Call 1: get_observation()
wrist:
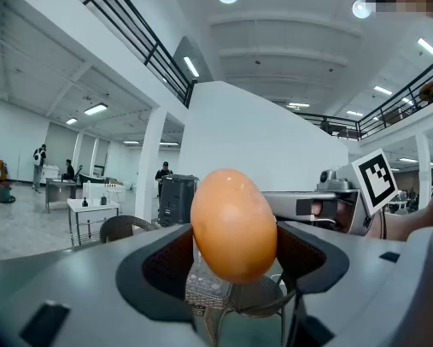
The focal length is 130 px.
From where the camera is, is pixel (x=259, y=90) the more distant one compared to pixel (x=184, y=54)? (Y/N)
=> Y
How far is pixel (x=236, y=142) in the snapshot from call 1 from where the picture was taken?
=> 2.72 meters
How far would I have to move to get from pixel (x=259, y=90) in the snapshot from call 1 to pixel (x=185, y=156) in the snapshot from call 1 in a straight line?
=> 5.65 meters
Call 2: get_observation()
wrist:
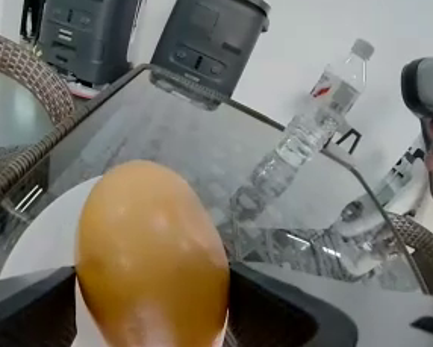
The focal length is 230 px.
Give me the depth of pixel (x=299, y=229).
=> 0.29 meters
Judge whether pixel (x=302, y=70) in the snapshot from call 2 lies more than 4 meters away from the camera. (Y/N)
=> N
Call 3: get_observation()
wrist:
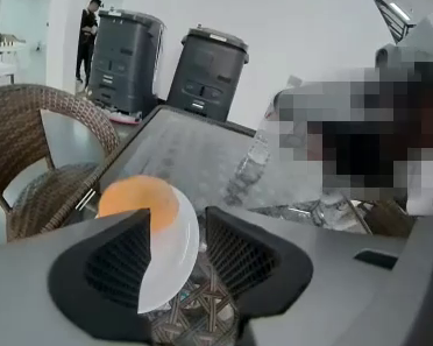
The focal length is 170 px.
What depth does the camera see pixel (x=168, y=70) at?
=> 1.84 meters
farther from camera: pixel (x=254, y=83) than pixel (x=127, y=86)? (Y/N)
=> Y
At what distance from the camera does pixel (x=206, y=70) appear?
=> 1.25 meters
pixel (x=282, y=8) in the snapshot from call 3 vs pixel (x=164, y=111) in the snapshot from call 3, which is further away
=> pixel (x=282, y=8) in the snapshot from call 3
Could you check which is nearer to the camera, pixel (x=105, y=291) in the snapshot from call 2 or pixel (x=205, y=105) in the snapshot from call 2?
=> pixel (x=105, y=291) in the snapshot from call 2
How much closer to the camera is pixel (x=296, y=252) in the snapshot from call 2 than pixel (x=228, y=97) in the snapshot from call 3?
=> 1.14 meters
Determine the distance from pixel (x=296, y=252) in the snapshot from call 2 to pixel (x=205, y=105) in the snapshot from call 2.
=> 0.30 meters
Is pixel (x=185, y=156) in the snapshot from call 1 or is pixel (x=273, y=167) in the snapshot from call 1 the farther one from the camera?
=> pixel (x=185, y=156) in the snapshot from call 1
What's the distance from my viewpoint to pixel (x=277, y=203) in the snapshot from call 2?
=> 0.31 meters
